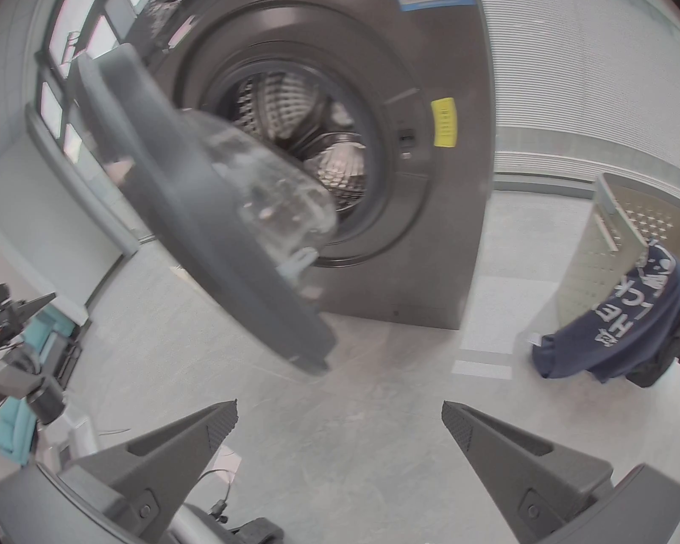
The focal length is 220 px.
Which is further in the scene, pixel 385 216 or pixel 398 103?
pixel 385 216

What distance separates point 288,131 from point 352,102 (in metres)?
0.444

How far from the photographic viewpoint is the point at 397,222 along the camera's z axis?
0.341 meters

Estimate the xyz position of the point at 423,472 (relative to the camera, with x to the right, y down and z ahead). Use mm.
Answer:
(178, 408, 329)

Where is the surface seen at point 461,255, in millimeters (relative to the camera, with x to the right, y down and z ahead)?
(198, -29, 336)

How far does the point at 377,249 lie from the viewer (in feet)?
1.312

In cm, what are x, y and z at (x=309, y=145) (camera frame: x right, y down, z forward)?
(-8.5, -36.2, 58.5)

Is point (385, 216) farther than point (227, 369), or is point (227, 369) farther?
point (227, 369)

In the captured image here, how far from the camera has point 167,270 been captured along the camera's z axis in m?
1.464

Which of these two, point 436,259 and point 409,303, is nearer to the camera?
point 436,259

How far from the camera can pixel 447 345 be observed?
1.657ft

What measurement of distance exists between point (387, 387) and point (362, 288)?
25.1cm

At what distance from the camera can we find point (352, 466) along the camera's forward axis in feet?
1.242

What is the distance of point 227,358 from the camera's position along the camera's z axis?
0.695 metres

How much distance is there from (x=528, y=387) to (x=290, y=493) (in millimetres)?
608

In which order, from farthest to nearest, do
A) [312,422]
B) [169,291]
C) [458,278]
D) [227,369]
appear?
[169,291] → [227,369] → [312,422] → [458,278]

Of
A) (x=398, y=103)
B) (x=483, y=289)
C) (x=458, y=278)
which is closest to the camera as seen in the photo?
(x=398, y=103)

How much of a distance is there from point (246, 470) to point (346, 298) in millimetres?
546

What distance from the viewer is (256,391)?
57.7 centimetres

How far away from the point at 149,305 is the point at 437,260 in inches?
68.30

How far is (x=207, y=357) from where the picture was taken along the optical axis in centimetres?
72.9

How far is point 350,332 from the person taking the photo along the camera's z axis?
62.3 cm

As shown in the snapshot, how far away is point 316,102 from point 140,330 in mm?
1535
